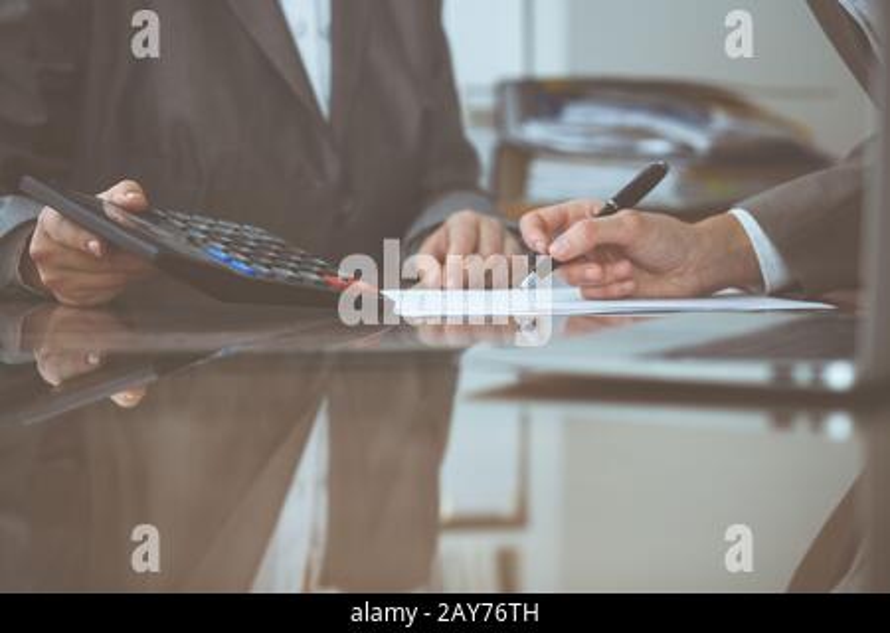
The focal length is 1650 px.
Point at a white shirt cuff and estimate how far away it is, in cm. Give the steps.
Location: (766, 254)
Endpoints: (742, 210), (782, 289)
Apparent size = sqrt((782 - 742)^2 + (289 - 210)^2) = 89 px
Actual size: about 6.1 cm
Distance = focal length * actual size / apparent size = 1650 * 6.1 / 89 = 113.1 cm
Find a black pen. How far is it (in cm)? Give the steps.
Location: (620, 202)
Endpoints: (523, 287), (665, 163)
Apparent size = sqrt((665 - 523)^2 + (287 - 163)^2) = 189 px
Actual size: about 13.2 cm
Distance = focal length * actual size / apparent size = 1650 * 13.2 / 189 = 115.2 cm
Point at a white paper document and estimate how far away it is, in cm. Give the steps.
Location: (574, 303)
Endpoints: (388, 295), (831, 307)
Apparent size = sqrt((831 - 388)^2 + (307 - 295)^2) = 443 px
Actual size: about 27.3 cm
Distance = focal length * actual size / apparent size = 1650 * 27.3 / 443 = 101.7 cm
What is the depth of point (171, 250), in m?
0.947
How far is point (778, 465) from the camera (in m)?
0.675
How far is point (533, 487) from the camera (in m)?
0.657
